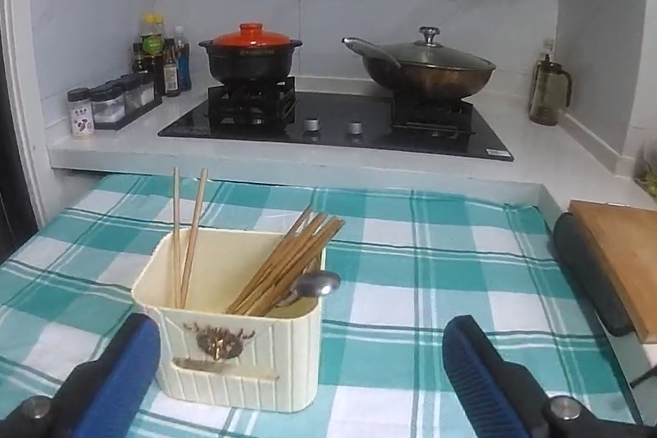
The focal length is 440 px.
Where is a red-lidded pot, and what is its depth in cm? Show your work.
Location: (249, 55)
Opposite edges: (207, 55), (293, 50)
Span in the image = √((293 - 207)² + (55 - 50)²) = 86 px
Actual span ≈ 20.2 cm
Depth = focal length × actual span / span in the image = 440 × 20.2 / 86 = 103.3 cm
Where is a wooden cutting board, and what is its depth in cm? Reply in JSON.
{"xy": [642, 259], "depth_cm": 43.8}
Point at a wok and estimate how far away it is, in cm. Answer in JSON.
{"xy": [430, 71], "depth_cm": 83.4}
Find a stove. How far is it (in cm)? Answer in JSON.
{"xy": [277, 113], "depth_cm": 100.3}
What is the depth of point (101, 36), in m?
1.002
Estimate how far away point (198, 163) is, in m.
0.812
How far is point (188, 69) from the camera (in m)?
1.272
